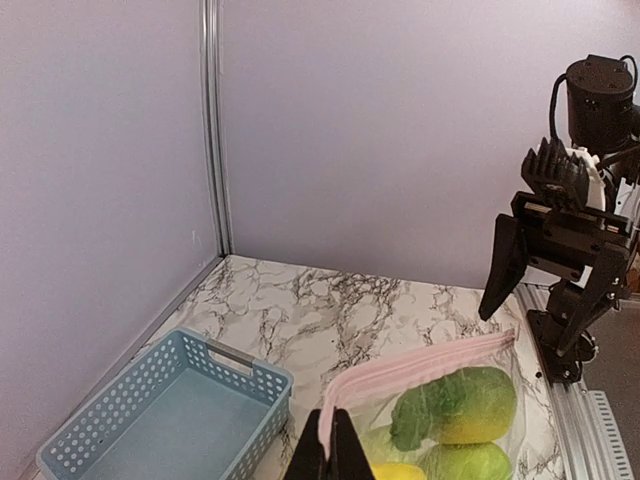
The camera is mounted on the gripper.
what depth is point (386, 69) at
[1] 329 millimeters
[2] 182 millimeters
[3] 1068 millimeters
[4] 592 millimeters
=> 4
distance camera point (59, 390)
[1] 379 millimeters
[2] 198 millimeters
[3] 104 millimeters
[4] 723 millimeters
=> 1
Tell me the distance from the camera to point (565, 173).
[1] 146 millimeters
[2] 68 millimeters
=> 1
point (137, 250) further from lens than point (127, 129)
[1] No
[2] Yes
=> 2
For this image, determine the depth of point (87, 152).
[1] 412 millimeters
[2] 872 millimeters
[3] 195 millimeters
=> 1
At what distance from the camera does point (322, 86) appear?
[1] 1230 millimeters
[2] 2361 millimeters
[3] 640 millimeters
=> 3
